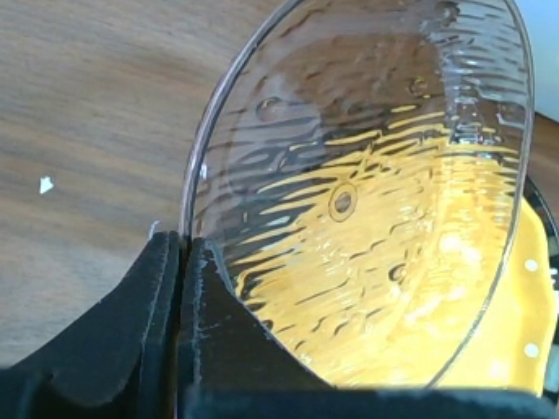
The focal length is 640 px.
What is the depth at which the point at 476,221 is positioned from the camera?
216 millimetres

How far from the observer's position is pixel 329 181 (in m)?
0.185

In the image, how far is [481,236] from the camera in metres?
0.218

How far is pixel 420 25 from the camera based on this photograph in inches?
7.23

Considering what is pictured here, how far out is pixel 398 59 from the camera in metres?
0.186

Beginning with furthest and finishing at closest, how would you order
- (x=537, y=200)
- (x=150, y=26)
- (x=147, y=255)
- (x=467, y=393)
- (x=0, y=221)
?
(x=537, y=200)
(x=150, y=26)
(x=0, y=221)
(x=147, y=255)
(x=467, y=393)

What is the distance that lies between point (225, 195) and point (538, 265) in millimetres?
249

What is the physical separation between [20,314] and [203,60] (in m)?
0.139

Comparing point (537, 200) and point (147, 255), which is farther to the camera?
point (537, 200)

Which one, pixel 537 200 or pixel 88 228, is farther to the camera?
pixel 537 200

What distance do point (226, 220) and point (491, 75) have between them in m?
0.099

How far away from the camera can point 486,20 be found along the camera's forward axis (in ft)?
0.628

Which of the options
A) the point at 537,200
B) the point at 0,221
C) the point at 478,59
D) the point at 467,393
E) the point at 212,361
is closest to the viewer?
the point at 467,393

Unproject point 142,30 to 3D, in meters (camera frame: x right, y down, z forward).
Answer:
(-0.062, -0.081, 0.277)

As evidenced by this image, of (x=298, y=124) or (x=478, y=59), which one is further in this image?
(x=478, y=59)

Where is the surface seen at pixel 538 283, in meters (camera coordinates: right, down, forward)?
(0.139, 0.039, 0.360)

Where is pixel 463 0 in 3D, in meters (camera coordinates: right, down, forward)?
(0.054, -0.061, 0.185)

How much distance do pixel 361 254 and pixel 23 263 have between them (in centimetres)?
14.9

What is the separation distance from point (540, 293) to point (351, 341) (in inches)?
7.79

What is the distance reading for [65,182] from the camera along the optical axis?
0.879 ft

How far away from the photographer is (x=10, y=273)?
0.261 meters

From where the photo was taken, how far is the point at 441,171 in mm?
206

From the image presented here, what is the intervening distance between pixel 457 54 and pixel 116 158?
0.154m
